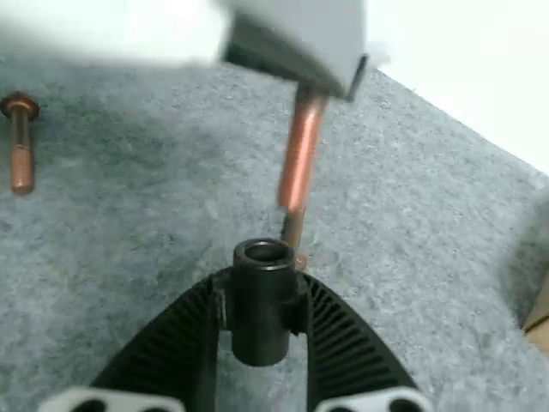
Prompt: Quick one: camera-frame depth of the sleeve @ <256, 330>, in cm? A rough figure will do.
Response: About 11 cm.

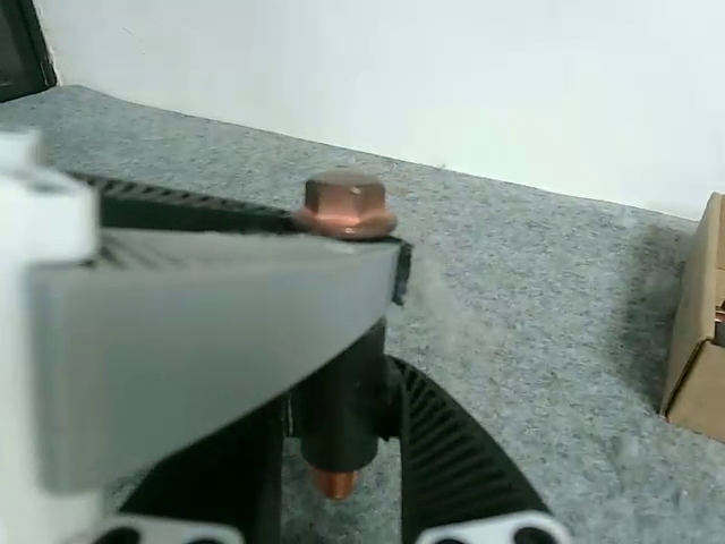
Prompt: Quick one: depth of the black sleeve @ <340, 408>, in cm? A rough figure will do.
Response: About 11 cm.

